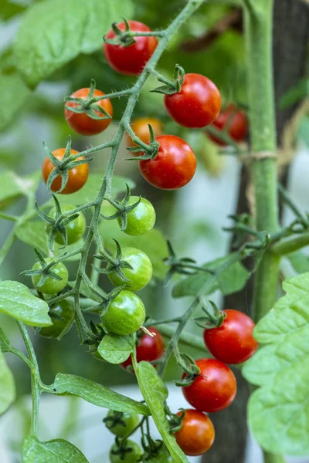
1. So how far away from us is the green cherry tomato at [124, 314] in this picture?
40.2 centimeters
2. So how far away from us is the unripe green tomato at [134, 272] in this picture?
41.1 centimeters
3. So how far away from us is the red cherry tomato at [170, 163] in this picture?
42.0 centimeters
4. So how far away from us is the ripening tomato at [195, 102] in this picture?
43.3 centimeters
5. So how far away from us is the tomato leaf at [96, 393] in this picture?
41.2 centimeters
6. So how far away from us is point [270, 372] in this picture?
38.2 centimeters
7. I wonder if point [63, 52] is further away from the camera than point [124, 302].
yes
